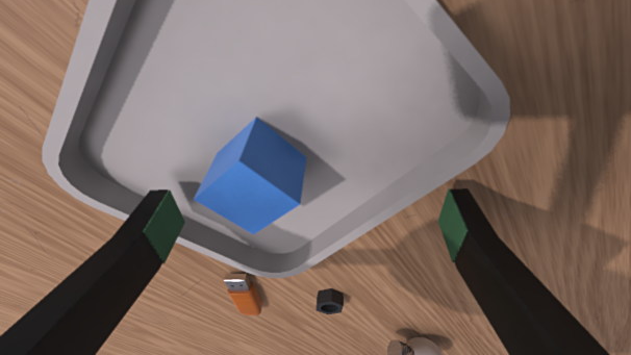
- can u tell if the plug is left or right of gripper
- Left.
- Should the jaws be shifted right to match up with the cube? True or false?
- False.
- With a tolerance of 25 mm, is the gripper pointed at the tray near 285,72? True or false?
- False.
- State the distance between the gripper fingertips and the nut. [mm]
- Around 89 mm to the nut.
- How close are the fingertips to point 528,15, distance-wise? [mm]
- 95 mm in a straight line.
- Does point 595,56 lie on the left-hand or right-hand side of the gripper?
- Right, as far as I can tell.
